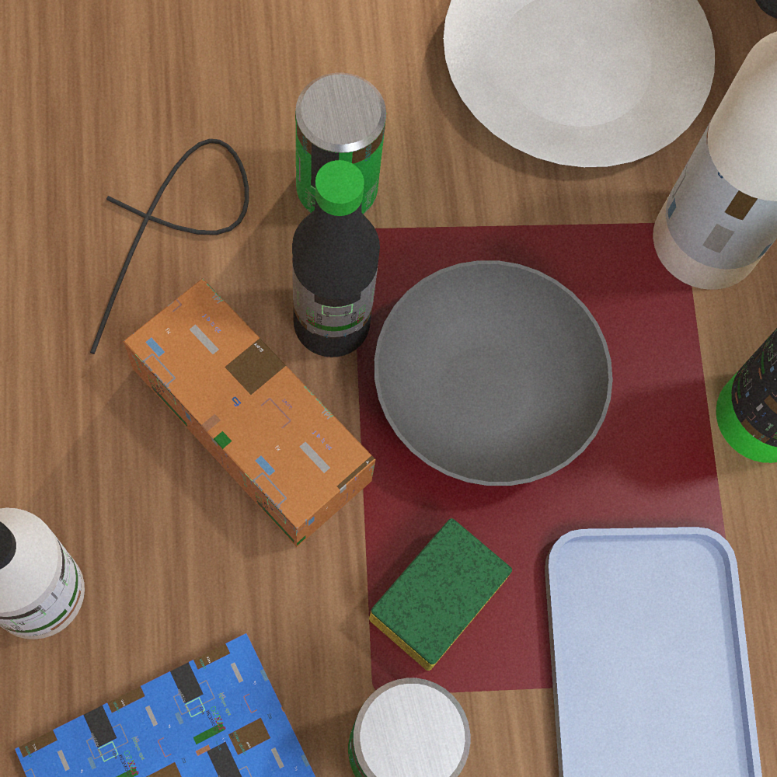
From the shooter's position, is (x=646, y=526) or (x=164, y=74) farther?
(x=164, y=74)

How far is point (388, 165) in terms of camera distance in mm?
1094

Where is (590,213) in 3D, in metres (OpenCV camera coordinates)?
(0.164, -0.143, 1.091)

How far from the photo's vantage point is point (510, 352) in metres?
1.042

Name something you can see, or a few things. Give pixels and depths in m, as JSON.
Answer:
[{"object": "bowl", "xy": [493, 373], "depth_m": 1.036}]

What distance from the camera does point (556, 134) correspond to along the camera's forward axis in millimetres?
1103

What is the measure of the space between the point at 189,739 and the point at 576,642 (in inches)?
11.19

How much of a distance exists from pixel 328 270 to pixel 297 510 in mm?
170

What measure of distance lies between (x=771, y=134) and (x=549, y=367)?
25.9cm

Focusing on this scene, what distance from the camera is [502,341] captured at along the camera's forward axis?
41.11 inches

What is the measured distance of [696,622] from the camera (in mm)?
983

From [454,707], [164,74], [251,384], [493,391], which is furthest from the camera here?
[164,74]

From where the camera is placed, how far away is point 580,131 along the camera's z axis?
110.8 centimetres

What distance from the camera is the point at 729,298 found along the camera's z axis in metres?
1.074

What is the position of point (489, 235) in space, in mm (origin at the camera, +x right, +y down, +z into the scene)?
(82, -123, 1079)

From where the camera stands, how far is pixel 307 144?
38.28 inches

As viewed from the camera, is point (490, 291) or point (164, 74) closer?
point (490, 291)

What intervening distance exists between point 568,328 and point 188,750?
0.417 metres
